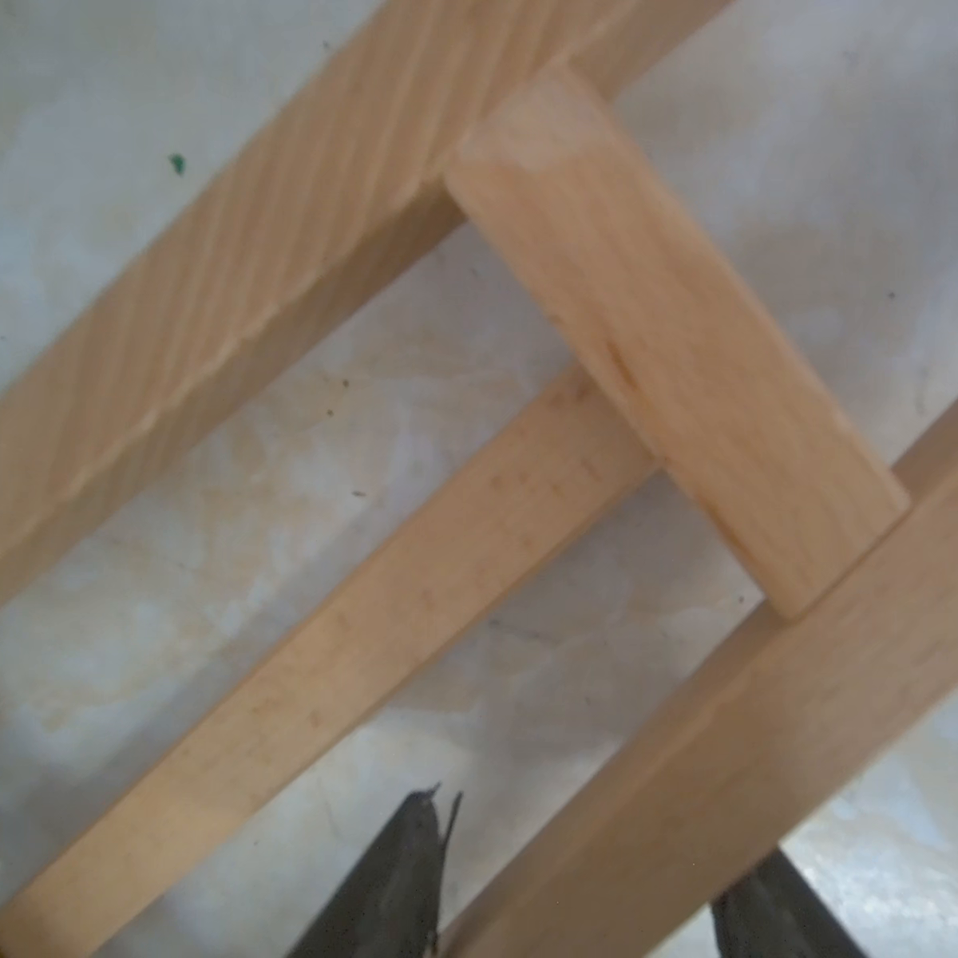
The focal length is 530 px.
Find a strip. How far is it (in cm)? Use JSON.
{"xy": [675, 337], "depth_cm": 6.3}
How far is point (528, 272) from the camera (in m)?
0.064
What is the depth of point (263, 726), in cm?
9.4
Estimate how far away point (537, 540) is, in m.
0.082
